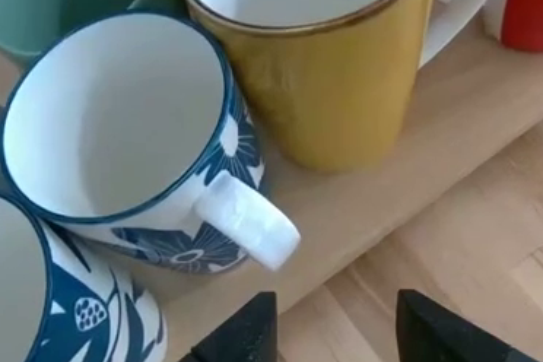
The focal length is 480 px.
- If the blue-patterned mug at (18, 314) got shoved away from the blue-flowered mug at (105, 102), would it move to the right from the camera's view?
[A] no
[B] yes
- [A]
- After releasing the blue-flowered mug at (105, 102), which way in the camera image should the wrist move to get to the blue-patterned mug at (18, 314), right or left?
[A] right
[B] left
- [B]
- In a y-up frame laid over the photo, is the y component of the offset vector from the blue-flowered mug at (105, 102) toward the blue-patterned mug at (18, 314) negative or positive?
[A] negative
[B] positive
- [A]
